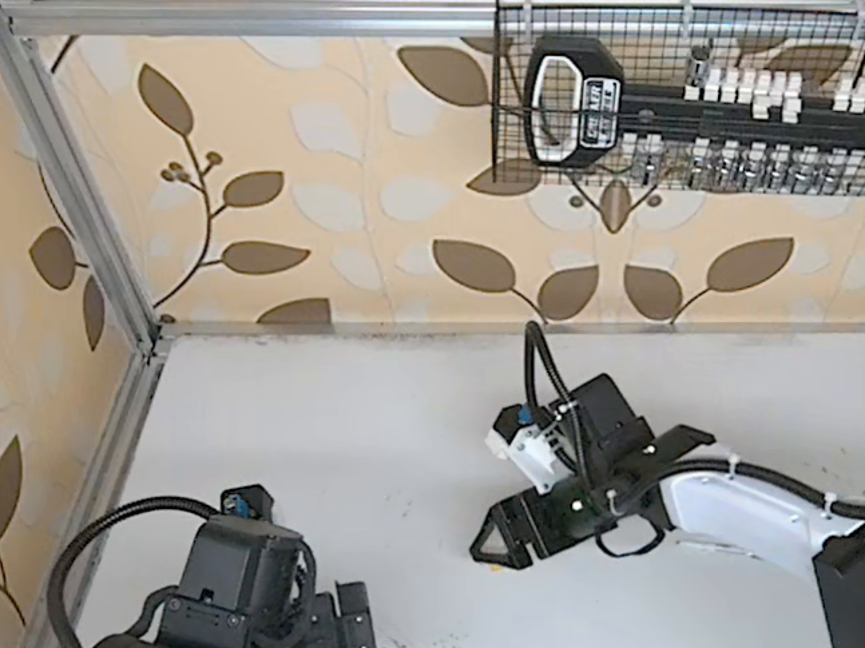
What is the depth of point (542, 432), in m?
0.943
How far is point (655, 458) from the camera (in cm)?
79.7
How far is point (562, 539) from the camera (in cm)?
92.5
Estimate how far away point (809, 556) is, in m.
0.641
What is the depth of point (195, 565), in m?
0.566
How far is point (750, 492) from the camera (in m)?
0.712
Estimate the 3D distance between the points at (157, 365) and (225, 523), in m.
0.748
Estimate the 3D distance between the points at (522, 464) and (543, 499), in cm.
4.1
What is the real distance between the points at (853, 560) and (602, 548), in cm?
34.2
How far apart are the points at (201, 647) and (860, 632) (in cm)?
39.4
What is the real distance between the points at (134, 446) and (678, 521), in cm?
70.0
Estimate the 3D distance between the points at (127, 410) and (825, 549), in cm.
94.3
